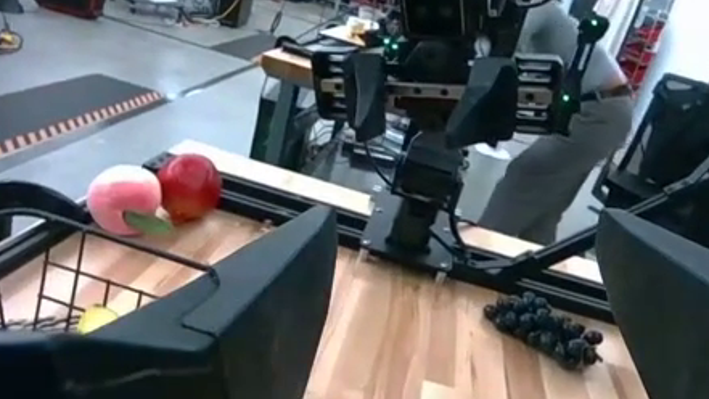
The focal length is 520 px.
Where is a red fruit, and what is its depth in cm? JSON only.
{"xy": [188, 177], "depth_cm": 64.6}
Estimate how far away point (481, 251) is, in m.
0.74
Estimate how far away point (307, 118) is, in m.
2.26
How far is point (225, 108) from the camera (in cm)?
353.9
